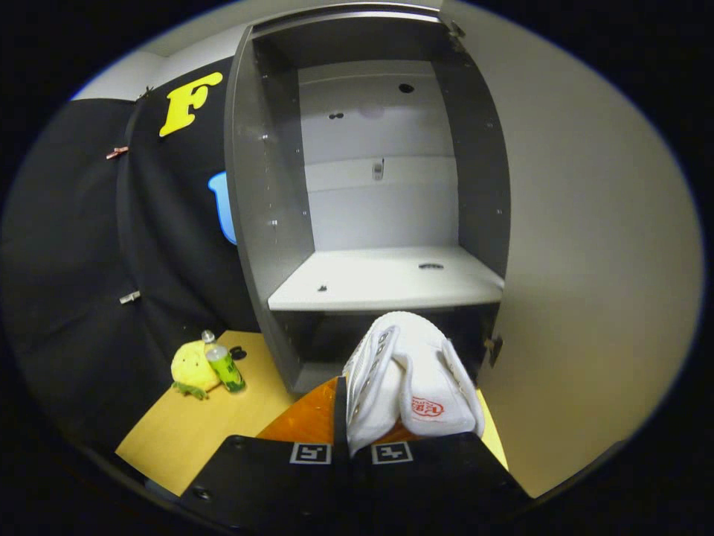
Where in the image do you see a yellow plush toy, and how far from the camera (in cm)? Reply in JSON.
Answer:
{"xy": [193, 367], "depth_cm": 43.6}

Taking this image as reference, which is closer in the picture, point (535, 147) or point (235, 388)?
point (535, 147)

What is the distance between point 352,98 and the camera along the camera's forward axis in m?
0.44

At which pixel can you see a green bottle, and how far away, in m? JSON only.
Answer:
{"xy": [224, 367], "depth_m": 0.435}

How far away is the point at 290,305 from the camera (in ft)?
1.11

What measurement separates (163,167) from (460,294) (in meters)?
0.93

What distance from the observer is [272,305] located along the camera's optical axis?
0.34 metres

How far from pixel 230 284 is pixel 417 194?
62.1 centimetres

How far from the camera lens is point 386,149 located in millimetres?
481

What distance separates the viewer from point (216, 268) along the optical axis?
68.3 centimetres

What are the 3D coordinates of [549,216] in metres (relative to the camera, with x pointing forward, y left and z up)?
(0.187, -0.196, 0.063)

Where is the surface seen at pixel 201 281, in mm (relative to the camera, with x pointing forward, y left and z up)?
(674, 503, -43)

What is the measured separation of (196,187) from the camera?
59.1 centimetres

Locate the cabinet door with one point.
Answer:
(584, 260)

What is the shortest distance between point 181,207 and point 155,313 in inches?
16.90

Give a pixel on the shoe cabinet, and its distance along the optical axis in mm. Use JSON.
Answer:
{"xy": [384, 186], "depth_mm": 514}

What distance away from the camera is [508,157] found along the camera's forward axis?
0.24 meters

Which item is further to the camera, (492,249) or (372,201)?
(372,201)

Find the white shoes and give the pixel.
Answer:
(410, 384)

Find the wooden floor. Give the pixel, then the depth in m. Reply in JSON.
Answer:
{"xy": [198, 432], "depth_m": 0.326}

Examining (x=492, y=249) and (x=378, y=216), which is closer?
(x=492, y=249)

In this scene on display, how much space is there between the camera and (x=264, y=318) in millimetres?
329

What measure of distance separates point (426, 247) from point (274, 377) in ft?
1.71
